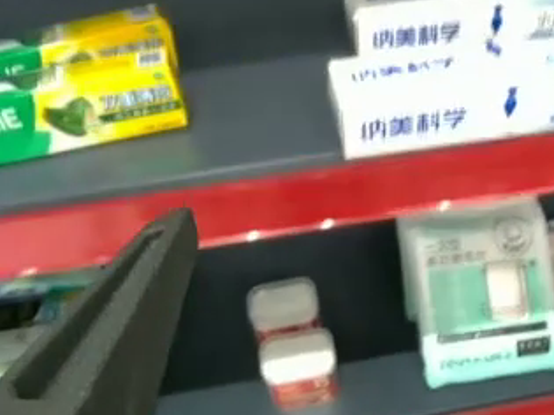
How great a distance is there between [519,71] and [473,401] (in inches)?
16.87

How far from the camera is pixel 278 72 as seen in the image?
0.460m

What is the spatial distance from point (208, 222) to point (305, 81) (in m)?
0.138

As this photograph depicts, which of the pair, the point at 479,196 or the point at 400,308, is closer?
the point at 479,196

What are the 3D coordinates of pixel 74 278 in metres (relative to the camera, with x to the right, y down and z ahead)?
(-0.199, 0.074, 0.620)

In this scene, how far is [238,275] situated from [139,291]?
69.5cm

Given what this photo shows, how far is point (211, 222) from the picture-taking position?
1.258 feet

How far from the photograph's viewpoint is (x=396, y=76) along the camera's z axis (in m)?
0.364

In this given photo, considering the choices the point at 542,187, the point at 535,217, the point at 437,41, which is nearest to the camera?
the point at 542,187

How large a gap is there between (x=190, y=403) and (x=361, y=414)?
0.204 metres

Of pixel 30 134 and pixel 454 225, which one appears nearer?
pixel 30 134

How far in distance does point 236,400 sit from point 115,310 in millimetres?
624

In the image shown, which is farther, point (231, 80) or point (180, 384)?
point (180, 384)

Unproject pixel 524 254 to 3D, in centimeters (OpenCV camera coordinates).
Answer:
(30.4, 5.7, 66.2)

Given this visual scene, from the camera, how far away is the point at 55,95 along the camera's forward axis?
0.398 m

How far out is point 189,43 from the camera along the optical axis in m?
0.516

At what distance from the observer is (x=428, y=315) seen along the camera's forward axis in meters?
0.653

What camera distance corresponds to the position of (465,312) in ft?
2.135

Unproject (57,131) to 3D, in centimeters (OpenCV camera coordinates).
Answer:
(-14.0, -4.9, 41.1)

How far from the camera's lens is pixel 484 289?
65.5cm

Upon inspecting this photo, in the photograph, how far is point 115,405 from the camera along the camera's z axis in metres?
0.093

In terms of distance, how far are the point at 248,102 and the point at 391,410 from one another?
1.328 feet

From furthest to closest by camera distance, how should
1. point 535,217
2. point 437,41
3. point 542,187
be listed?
point 535,217 → point 437,41 → point 542,187
